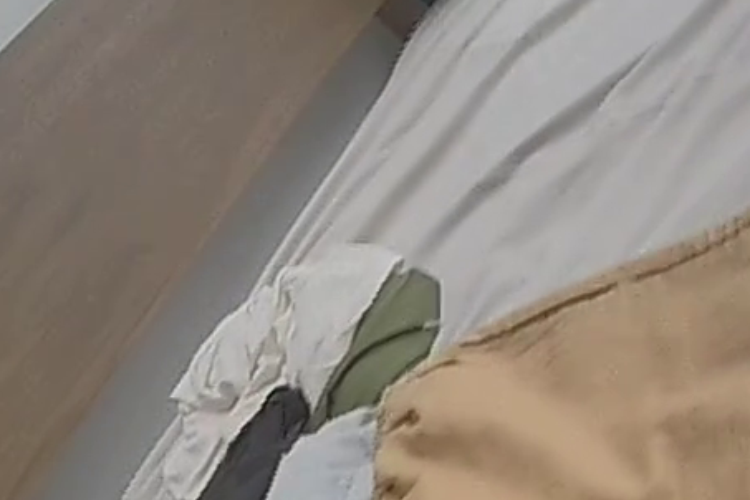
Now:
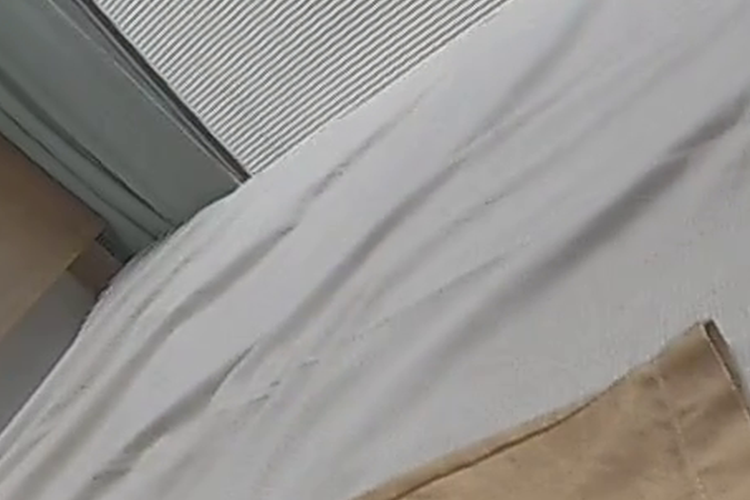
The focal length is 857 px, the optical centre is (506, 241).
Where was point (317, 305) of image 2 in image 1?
[698, 24]
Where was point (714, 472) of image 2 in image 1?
out of view
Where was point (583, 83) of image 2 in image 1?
out of view
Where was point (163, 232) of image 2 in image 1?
out of view
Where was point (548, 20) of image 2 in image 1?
out of view
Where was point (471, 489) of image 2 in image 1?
out of view
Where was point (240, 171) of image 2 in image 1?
out of view
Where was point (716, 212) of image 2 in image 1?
out of view
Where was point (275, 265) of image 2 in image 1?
out of view
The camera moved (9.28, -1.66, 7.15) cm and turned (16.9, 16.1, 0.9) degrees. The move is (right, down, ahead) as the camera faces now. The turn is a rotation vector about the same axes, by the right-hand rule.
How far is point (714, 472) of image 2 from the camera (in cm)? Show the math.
Match in image 1: out of view, so can't triangulate
Depth by eye ≈ 24.7 cm
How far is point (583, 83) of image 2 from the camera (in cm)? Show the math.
Match in image 1: out of view, so can't triangulate
Depth by eye ≈ 60.6 cm
